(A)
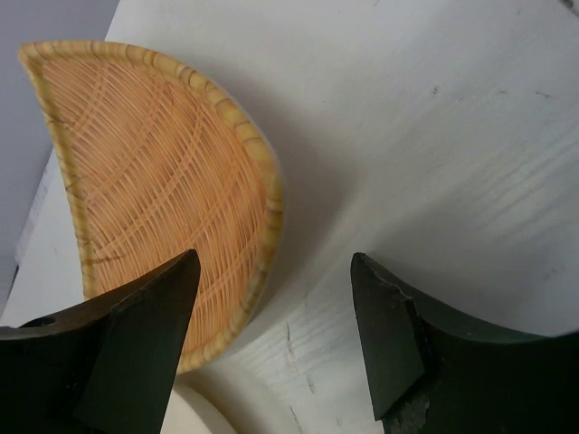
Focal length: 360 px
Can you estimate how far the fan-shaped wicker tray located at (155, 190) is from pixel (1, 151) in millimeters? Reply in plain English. A straight line from pixel (1, 151) to the fan-shaped wicker tray located at (155, 190) would be 306 millimeters long.
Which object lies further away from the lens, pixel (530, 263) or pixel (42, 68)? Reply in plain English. In this photo, of pixel (530, 263) and pixel (42, 68), the more distant one is pixel (42, 68).
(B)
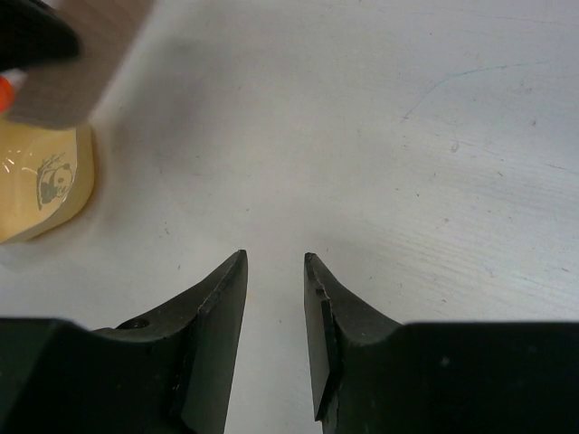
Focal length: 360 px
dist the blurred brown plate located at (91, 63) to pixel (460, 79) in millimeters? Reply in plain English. Going straight from the blurred brown plate located at (91, 63) to pixel (460, 79) covers 230 millimeters.
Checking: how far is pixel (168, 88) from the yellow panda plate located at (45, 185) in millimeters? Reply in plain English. The vector from pixel (168, 88) to the yellow panda plate located at (45, 185) has a length of 165 millimeters.
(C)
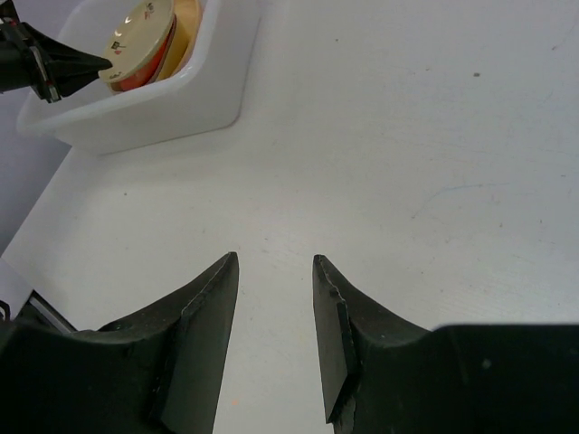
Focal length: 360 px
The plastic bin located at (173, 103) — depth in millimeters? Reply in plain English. In this image, the depth of the plastic bin located at (173, 103) is roughly 462 millimeters.
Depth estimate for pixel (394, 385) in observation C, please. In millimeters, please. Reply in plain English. Seen from the camera, pixel (394, 385) in observation C lies at a depth of 46 millimeters.
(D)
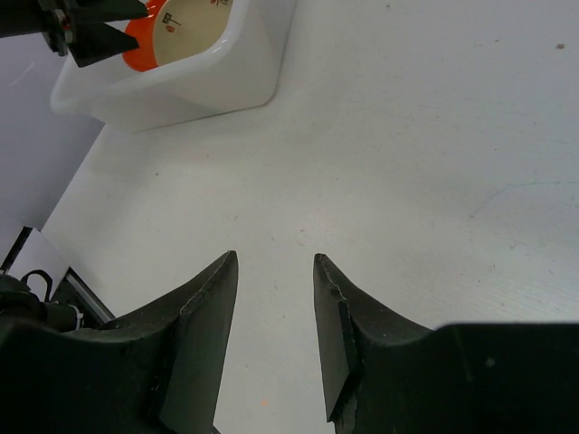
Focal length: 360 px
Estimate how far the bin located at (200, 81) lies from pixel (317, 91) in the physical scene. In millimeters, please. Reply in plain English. From pixel (317, 91) to the bin located at (200, 81) it is 147 millimeters.
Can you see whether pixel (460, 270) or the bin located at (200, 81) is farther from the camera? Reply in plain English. Out of pixel (460, 270) and the bin located at (200, 81), the one further from the camera is the bin located at (200, 81).
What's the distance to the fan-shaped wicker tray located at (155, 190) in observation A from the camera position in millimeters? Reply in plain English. The estimated depth of the fan-shaped wicker tray located at (155, 190) in observation A from the camera is 235 millimeters.
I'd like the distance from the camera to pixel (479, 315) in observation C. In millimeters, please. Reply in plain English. The distance from the camera to pixel (479, 315) in observation C is 298 millimeters.
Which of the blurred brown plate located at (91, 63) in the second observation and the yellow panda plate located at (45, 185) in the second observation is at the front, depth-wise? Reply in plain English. Of the yellow panda plate located at (45, 185) in the second observation and the blurred brown plate located at (91, 63) in the second observation, the one nearer the lens is the blurred brown plate.
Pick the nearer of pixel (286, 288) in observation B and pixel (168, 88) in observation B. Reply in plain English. The nearer to the camera, of pixel (286, 288) in observation B and pixel (168, 88) in observation B, is pixel (286, 288) in observation B.
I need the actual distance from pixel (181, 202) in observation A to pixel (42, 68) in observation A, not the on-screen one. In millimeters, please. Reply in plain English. The 3D distance between pixel (181, 202) in observation A and pixel (42, 68) in observation A comes to 130 millimeters.
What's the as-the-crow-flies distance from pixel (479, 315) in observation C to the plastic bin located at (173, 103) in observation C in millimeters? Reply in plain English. The distance of pixel (479, 315) in observation C from the plastic bin located at (173, 103) in observation C is about 425 millimeters.
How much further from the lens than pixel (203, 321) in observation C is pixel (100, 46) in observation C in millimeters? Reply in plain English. The depth of pixel (100, 46) in observation C exceeds that of pixel (203, 321) in observation C by 599 millimeters.
